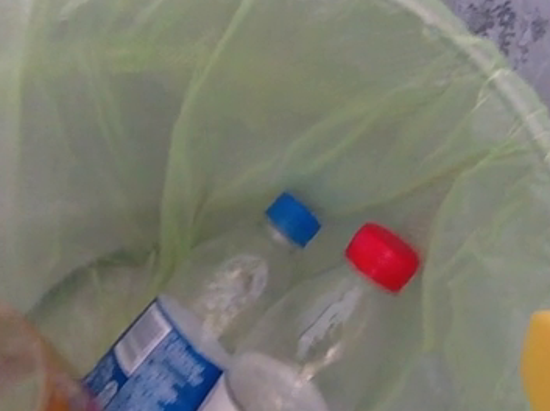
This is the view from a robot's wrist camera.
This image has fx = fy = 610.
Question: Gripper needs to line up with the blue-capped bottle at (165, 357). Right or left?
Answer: left

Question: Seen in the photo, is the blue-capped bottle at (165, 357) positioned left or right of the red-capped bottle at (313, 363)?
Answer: left

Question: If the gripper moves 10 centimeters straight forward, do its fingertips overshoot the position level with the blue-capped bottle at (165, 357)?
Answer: no

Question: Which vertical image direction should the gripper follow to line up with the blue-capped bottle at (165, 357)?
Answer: down

